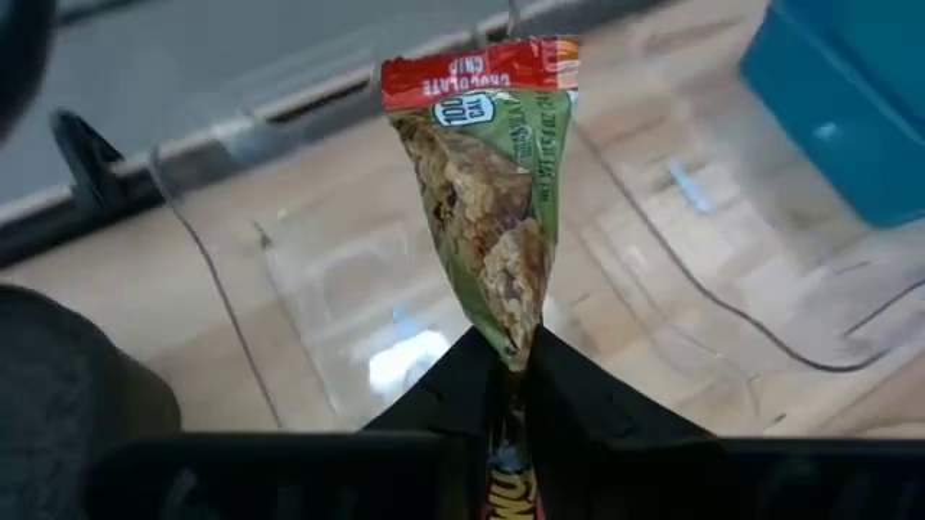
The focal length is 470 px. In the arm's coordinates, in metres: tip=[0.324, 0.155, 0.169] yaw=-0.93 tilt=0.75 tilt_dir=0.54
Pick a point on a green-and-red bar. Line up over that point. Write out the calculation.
Green-and-red bar: pixel (492, 202)
Where the gripper would land: (509, 346)
Gap right in the picture ≈ -0.008 m
Gap up in the picture ≈ 0.021 m
Picture right, in the arm's axes = (cos(yaw), sin(yaw)) = (cos(-0.93), sin(-0.93)) = (0.598, -0.802)
Picture up, in the arm's axes = (-sin(yaw), cos(yaw)) = (0.802, 0.598)
Move = gap right · picture right + gap up · picture up = -0.008 · (0.598, -0.802) + 0.021 · (0.802, 0.598) = (0.012, 0.019) m
Target = tip + move = (0.324, 0.155) + (0.012, 0.019) = (0.336, 0.174) m
Length of the move = √(0.012² + 0.019²) = 0.022 m
Lined up before moving (within 0.02 m)? 0.022 ≥ 0.02, so no
